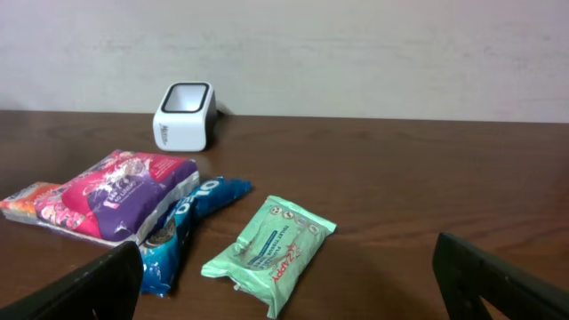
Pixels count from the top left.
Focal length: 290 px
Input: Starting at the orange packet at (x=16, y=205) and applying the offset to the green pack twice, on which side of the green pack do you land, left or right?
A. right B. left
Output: A
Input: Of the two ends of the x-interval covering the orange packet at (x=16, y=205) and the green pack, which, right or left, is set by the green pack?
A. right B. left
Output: A
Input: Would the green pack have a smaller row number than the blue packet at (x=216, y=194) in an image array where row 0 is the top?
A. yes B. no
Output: B
